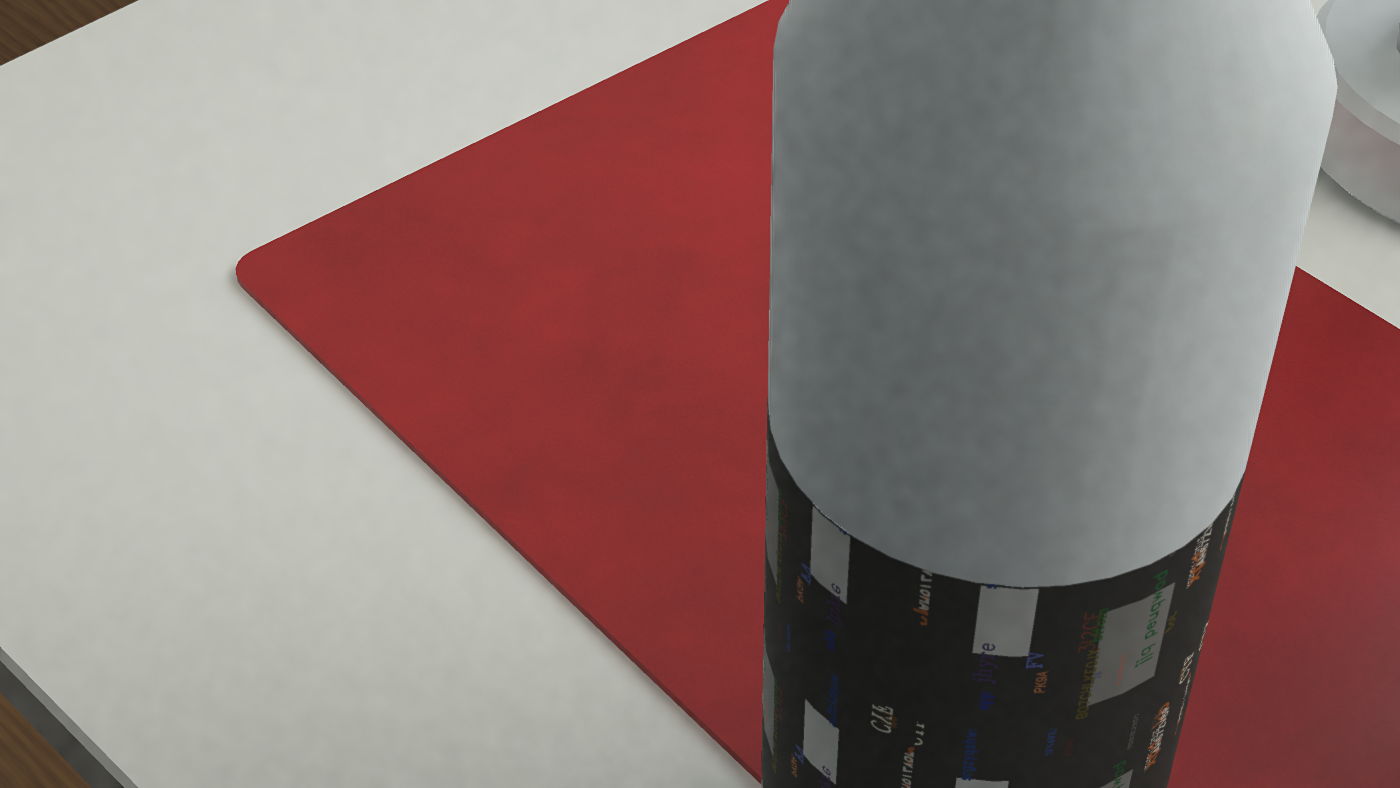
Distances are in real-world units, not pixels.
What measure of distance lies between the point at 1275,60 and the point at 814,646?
14.4 cm

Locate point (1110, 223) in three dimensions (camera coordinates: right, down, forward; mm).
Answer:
(59, -24, 293)

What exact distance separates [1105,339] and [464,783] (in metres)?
0.257

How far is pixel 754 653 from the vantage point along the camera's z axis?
53.5 cm

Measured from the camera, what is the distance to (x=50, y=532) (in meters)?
0.573

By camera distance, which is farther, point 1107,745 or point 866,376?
point 1107,745

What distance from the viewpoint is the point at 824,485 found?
0.355 meters

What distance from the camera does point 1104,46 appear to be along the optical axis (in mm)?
287

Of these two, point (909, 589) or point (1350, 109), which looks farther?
point (1350, 109)

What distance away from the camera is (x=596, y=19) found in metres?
0.754

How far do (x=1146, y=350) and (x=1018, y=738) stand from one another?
9.5 cm

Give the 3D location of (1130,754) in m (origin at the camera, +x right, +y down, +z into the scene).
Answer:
(0.082, 0.069, 0.393)

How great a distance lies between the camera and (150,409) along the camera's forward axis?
0.608 metres

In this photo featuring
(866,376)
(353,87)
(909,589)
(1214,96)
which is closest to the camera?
(1214,96)

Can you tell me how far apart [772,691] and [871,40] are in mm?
163

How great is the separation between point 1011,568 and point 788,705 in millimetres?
81

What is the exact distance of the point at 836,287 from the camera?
32.3cm

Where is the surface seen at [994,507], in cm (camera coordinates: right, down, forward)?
(4.8, 1.8, 33.5)

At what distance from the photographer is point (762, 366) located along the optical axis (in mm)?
614

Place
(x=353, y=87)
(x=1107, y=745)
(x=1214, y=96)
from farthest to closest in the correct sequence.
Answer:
(x=353, y=87)
(x=1107, y=745)
(x=1214, y=96)

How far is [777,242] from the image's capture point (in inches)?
13.45

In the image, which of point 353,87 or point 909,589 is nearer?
point 909,589

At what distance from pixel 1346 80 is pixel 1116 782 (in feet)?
1.122
